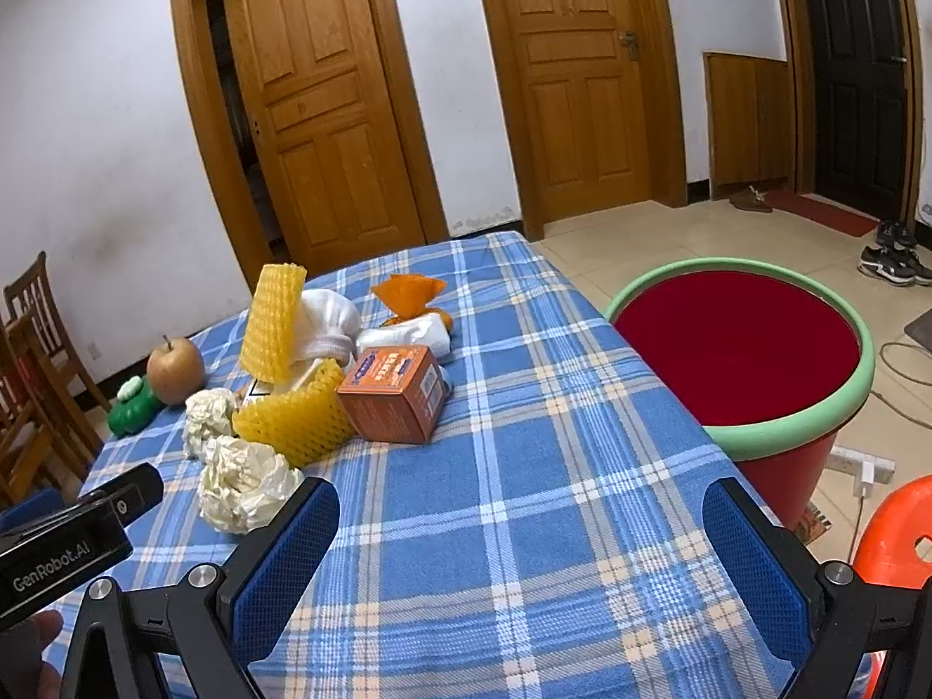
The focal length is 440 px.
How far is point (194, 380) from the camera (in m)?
0.343
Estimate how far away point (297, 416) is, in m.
0.234
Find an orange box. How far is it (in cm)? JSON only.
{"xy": [392, 396], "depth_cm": 23.4}
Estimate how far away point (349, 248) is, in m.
2.107
